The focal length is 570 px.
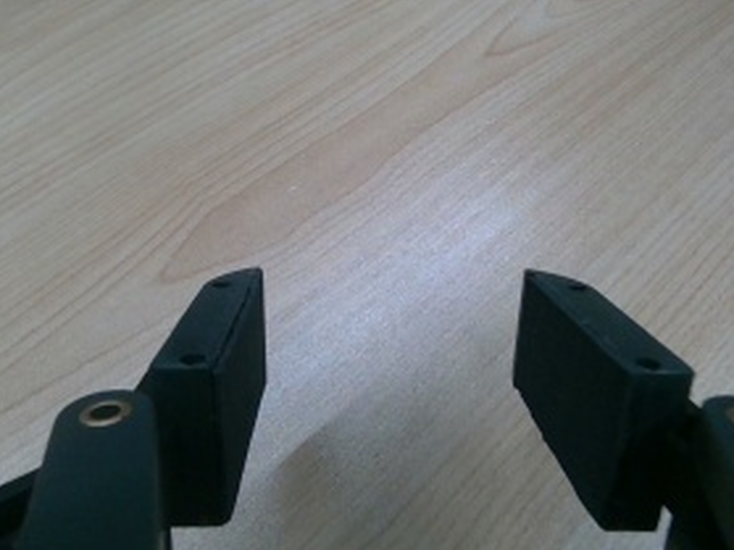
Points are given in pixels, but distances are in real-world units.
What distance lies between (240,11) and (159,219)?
10.2 cm

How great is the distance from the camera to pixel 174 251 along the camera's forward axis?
0.485ft

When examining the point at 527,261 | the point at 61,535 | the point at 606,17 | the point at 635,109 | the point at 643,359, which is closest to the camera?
the point at 61,535

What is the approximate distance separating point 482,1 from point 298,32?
2.69 inches

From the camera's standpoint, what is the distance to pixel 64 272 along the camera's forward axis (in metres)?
0.144

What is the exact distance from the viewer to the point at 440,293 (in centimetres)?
13.8

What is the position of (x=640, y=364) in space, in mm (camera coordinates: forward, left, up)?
(72, -33, -11)

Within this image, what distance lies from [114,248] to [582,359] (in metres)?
0.121

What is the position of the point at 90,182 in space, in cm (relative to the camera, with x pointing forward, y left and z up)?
(16.3, 8.1, 2.7)

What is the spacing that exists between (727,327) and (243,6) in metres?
0.190

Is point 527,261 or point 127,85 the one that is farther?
point 127,85

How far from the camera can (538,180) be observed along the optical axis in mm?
159

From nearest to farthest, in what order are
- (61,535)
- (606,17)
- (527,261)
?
(61,535)
(527,261)
(606,17)

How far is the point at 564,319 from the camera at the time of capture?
0.084m

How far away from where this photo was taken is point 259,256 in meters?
0.146

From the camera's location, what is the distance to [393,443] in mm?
117

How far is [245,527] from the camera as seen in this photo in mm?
108

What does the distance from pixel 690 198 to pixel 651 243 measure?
20mm

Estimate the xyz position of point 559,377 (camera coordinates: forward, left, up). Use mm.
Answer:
(86, -28, -15)

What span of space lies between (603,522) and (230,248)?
10.6cm

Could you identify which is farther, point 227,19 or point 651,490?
point 227,19

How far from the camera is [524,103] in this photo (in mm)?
177

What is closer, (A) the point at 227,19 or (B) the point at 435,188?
(B) the point at 435,188
